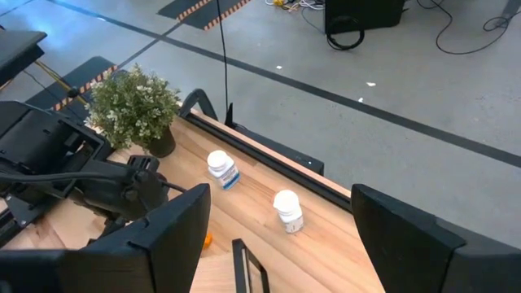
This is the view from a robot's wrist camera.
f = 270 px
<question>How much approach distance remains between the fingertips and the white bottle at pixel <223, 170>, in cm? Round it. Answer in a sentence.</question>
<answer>Along where the gripper points, the separation between its tips and the white bottle at pixel <223, 170> is 37cm.</answer>
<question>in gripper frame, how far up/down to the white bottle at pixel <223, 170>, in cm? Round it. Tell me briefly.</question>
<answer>You'd move 17cm down.</answer>
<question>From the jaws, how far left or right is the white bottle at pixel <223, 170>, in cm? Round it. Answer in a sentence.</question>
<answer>The arm's lateral step to align the jaws with the white bottle at pixel <223, 170> is 8cm to the left.</answer>
